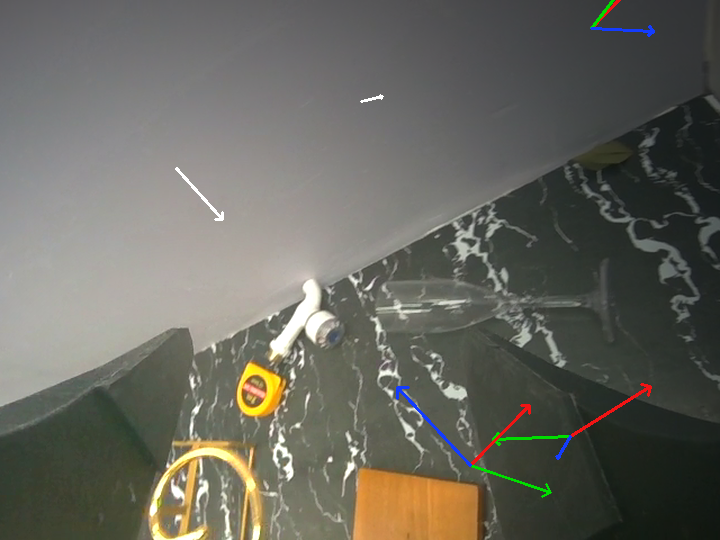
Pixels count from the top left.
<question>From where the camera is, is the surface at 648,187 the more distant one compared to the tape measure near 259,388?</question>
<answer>no</answer>
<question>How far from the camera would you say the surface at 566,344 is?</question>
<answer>about 456 mm</answer>
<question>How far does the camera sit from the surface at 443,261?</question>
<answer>about 540 mm</answer>
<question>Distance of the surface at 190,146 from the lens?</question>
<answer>about 385 mm</answer>
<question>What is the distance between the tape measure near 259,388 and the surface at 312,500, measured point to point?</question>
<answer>about 140 mm</answer>
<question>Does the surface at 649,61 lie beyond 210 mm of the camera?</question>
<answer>yes</answer>
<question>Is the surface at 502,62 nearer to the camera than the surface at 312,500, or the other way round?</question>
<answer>the surface at 502,62</answer>
